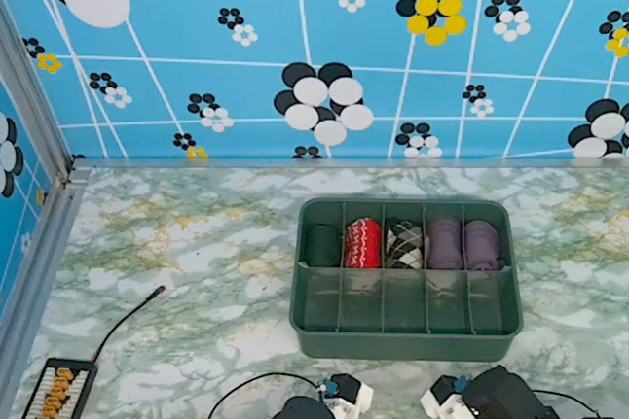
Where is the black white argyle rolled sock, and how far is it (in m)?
(403, 238), 1.044 m
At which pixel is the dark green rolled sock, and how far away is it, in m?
(323, 242), 1.050 m
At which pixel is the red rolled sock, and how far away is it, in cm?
(364, 236), 104.8 cm
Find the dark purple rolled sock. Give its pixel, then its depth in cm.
(481, 236), 104.6 cm
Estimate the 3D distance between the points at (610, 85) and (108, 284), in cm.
84.1
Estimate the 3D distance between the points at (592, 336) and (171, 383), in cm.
58.9
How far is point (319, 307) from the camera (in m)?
1.042
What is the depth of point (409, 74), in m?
1.137
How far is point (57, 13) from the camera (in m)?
1.045
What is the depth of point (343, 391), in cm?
81.7
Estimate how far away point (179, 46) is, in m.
1.089
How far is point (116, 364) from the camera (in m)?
0.991
